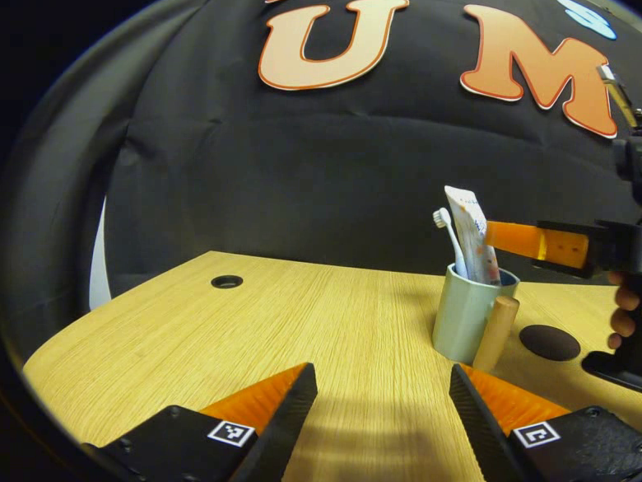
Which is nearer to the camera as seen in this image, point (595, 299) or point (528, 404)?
point (528, 404)

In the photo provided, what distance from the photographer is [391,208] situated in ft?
1.516

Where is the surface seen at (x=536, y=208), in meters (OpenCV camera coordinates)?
(0.407, -0.081, 0.380)

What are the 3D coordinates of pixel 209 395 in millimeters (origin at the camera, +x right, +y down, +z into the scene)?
(-112, 151, 186)

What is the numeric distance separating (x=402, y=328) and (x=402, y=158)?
321 mm

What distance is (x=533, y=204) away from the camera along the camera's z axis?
0.379 m

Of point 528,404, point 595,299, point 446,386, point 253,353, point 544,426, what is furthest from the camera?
point 595,299

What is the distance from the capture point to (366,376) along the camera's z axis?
218 mm

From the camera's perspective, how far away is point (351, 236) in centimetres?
49.9

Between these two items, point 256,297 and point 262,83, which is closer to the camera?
point 256,297

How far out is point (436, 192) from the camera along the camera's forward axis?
430 mm

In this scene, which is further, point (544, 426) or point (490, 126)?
point (490, 126)

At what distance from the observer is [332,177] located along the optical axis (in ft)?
1.542

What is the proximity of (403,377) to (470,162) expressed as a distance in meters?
0.406

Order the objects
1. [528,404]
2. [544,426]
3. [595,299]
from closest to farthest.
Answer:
[544,426], [528,404], [595,299]

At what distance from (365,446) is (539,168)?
552mm

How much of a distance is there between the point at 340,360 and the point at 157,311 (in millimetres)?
267

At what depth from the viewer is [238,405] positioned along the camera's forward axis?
94 mm

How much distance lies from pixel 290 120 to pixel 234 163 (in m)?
0.149

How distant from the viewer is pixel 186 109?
45.7cm

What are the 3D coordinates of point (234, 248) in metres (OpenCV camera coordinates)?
(-0.194, 0.016, 0.563)

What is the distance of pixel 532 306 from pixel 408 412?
12.61 inches

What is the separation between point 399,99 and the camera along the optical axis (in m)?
0.390
